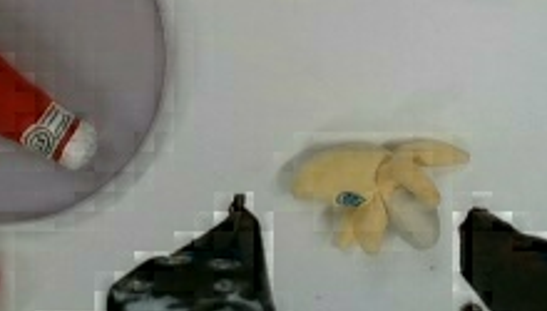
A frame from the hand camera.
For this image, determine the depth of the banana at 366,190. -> 59.0 cm
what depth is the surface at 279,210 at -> 59.5 cm
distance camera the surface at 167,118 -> 58.3 cm
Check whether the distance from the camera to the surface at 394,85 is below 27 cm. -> No
